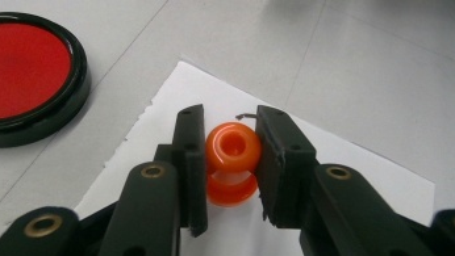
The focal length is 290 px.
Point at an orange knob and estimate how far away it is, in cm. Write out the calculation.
Pixel: (232, 147)
Edges: (233, 122), (233, 205)
Size in pixels = 205 - 122 = 83 px
True size: about 3.0 cm
Depth = focal length * true size / size in pixels = 290 * 3.0 / 83 = 10.5 cm
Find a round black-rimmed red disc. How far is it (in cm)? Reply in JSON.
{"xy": [12, 79], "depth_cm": 12.4}
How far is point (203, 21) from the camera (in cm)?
17.3
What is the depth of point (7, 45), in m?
0.131
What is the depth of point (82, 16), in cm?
16.1
